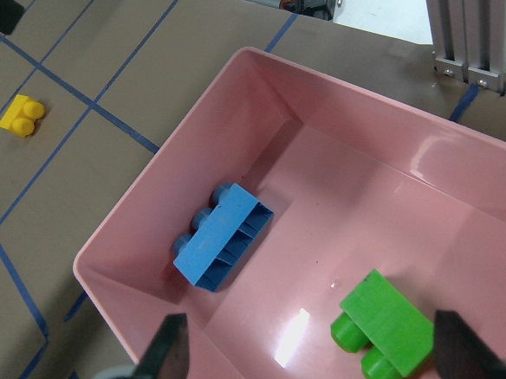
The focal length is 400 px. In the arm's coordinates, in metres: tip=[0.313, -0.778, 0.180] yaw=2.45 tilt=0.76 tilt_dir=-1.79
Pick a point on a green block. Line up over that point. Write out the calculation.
Green block: pixel (378, 315)
Spot straight below the gripper: (383, 360)
Offset right in the image ≈ 0.001 m
Offset up in the image ≈ 0.028 m
Image right, in the arm's axes = (cos(yaw), sin(yaw)) = (cos(2.45), sin(2.45)) = (-0.770, 0.638)
Image up, in the arm's axes = (-sin(yaw), cos(yaw)) = (-0.638, -0.770)
Move = offset right · image right + offset up · image up = 0.001 · (-0.770, 0.638) + 0.028 · (-0.638, -0.770) = (-0.019, -0.021) m
Goal = tip + move = (0.313, -0.778) + (-0.019, -0.021) = (0.294, -0.799) m
Distance to move = √((-0.019)² + (-0.021)²) = 0.028 m
Lined up to begin with (within 0.02 m)? 0.028 ≥ 0.02, so no
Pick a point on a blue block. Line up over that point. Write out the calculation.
Blue block: pixel (228, 228)
Spot straight below the gripper: (383, 360)
Offset right in the image ≈ -0.122 m
Offset up in the image ≈ 0.117 m
Image right, in the arm's axes = (cos(yaw), sin(yaw)) = (cos(2.45), sin(2.45)) = (-0.770, 0.638)
Image up, in the arm's axes = (-sin(yaw), cos(yaw)) = (-0.638, -0.770)
Move = offset right · image right + offset up · image up = -0.122 · (-0.770, 0.638) + 0.117 · (-0.638, -0.770) = (0.019, -0.168) m
Goal = tip + move = (0.313, -0.778) + (0.019, -0.168) = (0.332, -0.946) m
Distance to move = √(0.019² + (-0.168)²) = 0.169 m
Lined up to begin with (within 0.02 m)? 0.169 ≥ 0.02, so no
